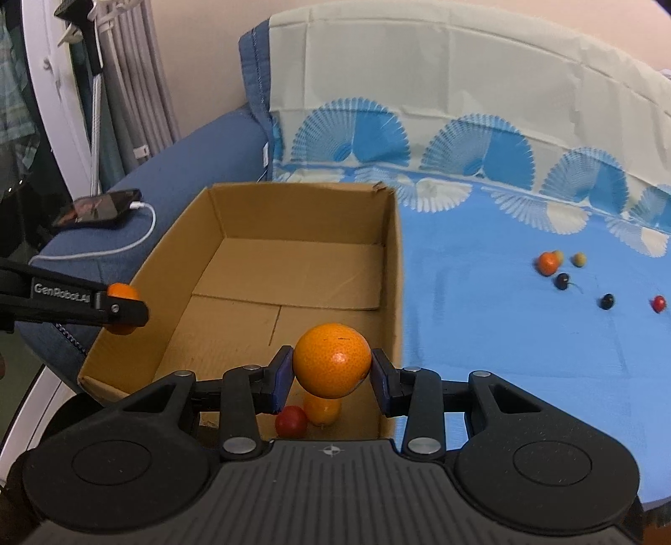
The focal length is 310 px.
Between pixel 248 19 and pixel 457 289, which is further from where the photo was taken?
pixel 248 19

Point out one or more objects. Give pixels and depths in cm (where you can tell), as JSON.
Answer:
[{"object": "cardboard box", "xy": [389, 251]}, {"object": "small fruits", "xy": [324, 411], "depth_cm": 27.2}]

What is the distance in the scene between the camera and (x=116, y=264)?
325 mm

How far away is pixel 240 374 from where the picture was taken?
9.4 cm

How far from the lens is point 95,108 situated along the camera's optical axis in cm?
53.1

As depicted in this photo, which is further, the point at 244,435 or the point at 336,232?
the point at 336,232

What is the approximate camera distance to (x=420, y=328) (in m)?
0.399

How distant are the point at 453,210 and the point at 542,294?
0.245 metres

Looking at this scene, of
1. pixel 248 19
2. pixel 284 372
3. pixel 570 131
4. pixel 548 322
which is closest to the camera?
pixel 284 372

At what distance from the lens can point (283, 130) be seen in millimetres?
670

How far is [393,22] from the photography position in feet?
1.605

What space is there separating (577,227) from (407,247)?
41.1 centimetres

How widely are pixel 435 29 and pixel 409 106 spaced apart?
7.81 inches

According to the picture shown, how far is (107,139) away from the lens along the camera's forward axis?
657 millimetres

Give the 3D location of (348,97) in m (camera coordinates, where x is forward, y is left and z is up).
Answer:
(0.606, -0.034, 0.401)

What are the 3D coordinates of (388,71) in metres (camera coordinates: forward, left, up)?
(0.555, -0.118, 0.445)

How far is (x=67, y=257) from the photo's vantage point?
0.941 ft

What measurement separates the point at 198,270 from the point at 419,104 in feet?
1.792
